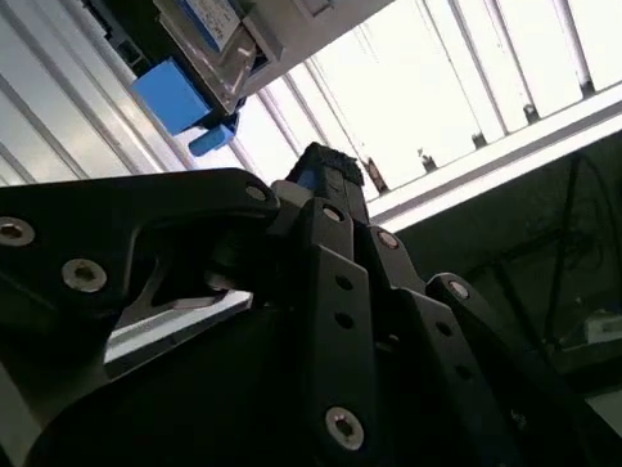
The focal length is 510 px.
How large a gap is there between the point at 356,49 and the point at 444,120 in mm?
83

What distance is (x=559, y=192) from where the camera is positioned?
133.0 cm

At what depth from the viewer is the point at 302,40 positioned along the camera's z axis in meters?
0.330

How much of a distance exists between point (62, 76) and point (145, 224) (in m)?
0.322

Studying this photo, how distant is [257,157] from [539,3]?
218 millimetres

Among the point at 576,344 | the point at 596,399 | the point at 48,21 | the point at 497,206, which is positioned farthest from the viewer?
the point at 596,399

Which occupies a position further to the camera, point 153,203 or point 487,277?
point 487,277

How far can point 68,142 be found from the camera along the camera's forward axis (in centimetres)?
37.9

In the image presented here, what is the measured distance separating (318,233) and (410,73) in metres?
0.274

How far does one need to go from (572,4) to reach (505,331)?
0.301 metres

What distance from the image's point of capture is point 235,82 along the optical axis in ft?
0.746

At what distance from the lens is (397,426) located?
81mm

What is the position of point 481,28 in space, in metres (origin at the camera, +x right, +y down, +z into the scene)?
(0.113, -0.136, 0.334)

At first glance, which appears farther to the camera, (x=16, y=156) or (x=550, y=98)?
(x=16, y=156)

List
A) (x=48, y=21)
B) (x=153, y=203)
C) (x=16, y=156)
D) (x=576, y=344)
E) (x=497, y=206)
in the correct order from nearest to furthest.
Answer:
1. (x=153, y=203)
2. (x=48, y=21)
3. (x=16, y=156)
4. (x=497, y=206)
5. (x=576, y=344)

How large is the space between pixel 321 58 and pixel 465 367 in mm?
294

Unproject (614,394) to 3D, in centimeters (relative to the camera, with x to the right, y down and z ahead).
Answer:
(101.3, 53.5, 174.8)

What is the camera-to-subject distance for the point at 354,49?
1.120 ft

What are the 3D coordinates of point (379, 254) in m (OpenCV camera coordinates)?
(0.016, 0.005, 0.120)

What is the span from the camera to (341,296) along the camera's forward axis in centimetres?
9.0

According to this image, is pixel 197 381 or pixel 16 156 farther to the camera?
pixel 16 156

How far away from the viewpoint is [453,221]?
1380mm

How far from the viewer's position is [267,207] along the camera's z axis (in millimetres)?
110
